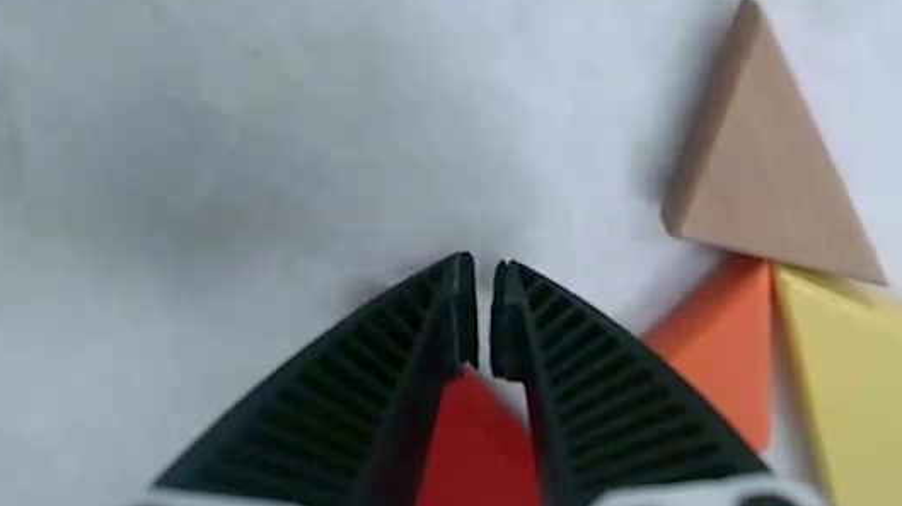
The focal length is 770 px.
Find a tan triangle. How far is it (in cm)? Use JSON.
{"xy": [768, 161], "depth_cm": 10.6}
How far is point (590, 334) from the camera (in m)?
0.105
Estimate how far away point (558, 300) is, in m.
0.111
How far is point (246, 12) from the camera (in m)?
0.109
